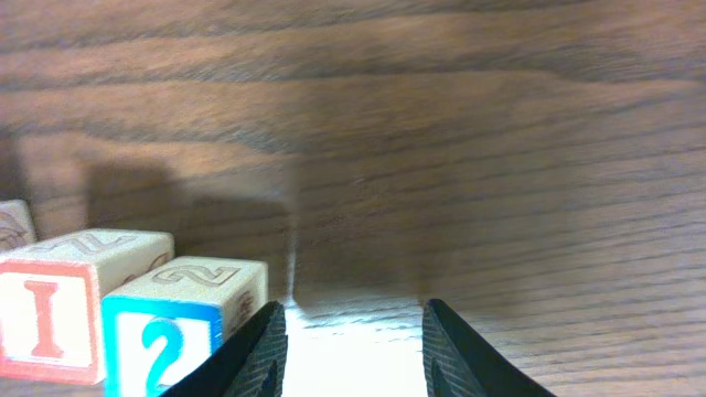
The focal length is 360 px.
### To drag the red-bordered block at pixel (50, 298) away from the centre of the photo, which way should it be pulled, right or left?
left

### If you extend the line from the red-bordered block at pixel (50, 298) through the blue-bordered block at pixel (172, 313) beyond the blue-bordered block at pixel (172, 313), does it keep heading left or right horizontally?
right

